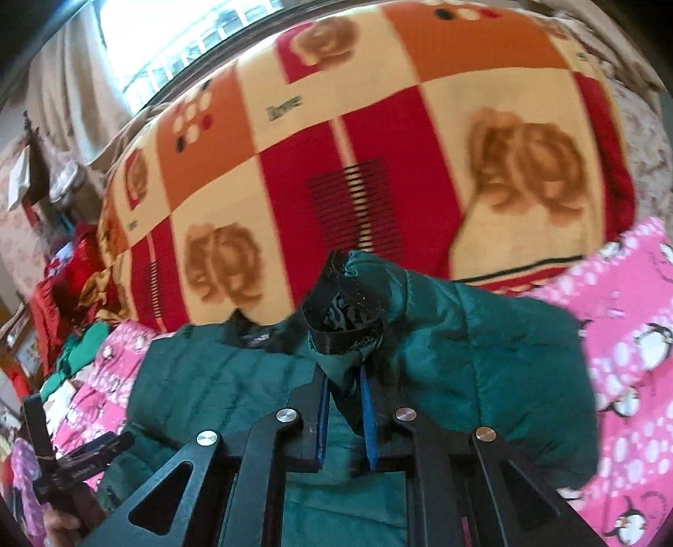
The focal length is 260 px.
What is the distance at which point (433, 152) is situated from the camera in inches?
10.64

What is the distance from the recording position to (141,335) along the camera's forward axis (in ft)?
1.705

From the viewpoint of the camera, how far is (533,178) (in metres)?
0.241

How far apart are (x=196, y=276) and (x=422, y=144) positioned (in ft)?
1.440

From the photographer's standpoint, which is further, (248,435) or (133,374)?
(133,374)

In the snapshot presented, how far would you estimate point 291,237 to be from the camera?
1.179 ft

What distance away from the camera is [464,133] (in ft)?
0.822

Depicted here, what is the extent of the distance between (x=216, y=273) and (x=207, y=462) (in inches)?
16.44

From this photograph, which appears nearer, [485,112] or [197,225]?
[485,112]

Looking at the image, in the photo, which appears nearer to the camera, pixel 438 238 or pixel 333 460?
pixel 333 460

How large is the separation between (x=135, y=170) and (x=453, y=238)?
0.698 metres

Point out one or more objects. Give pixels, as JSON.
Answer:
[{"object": "bright window", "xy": [176, 38]}]

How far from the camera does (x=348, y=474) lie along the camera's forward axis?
0.185 meters

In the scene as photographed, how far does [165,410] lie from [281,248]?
11.06 inches

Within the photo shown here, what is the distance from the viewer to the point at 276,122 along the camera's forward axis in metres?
0.312

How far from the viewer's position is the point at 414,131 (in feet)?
0.880

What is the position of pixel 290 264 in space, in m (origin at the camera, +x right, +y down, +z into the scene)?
(-0.071, -0.048, 0.370)

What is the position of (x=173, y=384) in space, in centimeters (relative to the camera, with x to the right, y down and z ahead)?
(-22.9, 11.9, 29.2)
